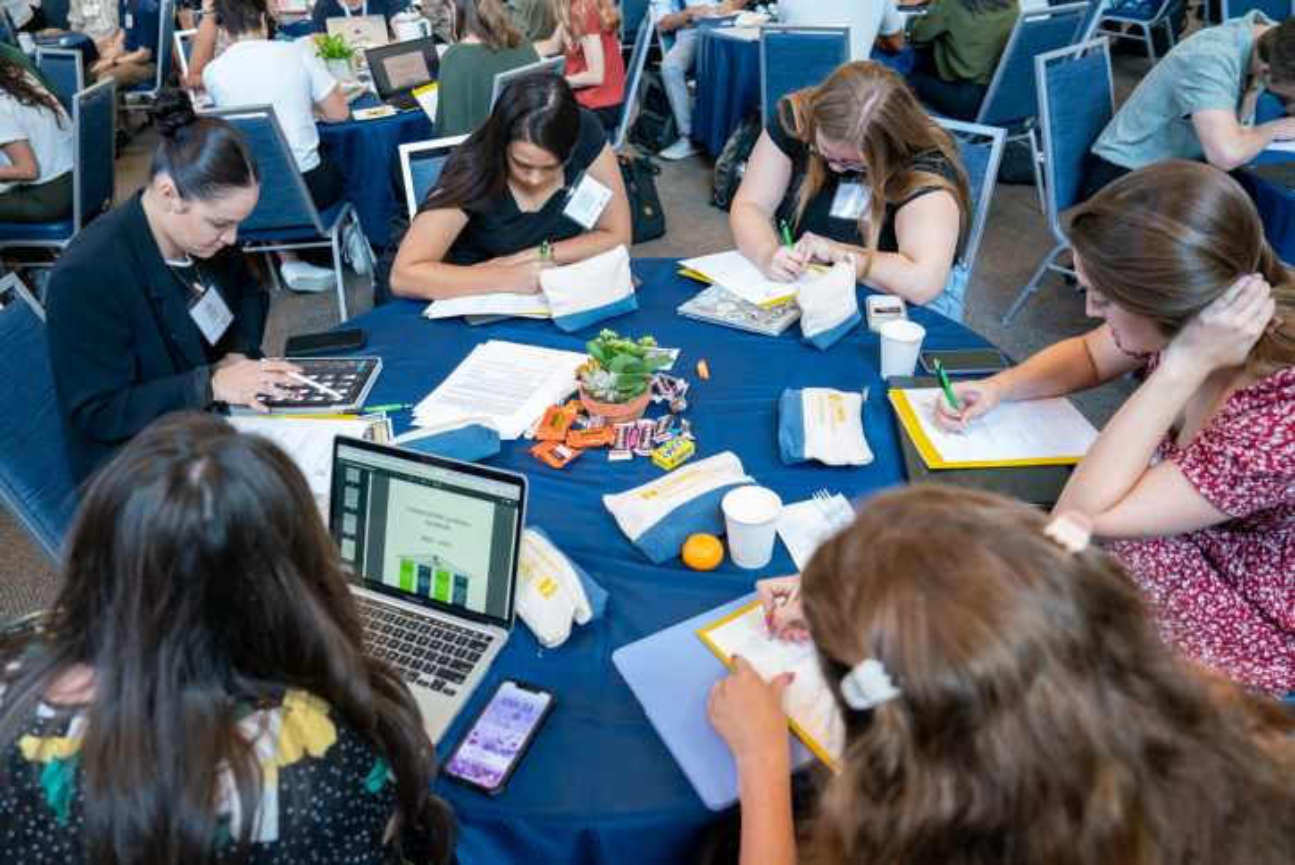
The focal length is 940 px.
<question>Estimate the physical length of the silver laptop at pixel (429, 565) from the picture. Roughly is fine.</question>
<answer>13 inches.</answer>
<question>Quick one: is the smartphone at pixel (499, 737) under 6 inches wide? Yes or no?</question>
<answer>Yes.</answer>
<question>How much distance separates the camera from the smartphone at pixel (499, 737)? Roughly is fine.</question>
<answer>41 inches.</answer>
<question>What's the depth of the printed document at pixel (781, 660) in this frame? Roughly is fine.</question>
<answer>44 inches.</answer>
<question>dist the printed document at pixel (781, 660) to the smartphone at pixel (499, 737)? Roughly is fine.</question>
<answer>13 inches.</answer>
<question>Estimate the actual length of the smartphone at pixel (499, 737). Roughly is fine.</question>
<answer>5 inches.</answer>
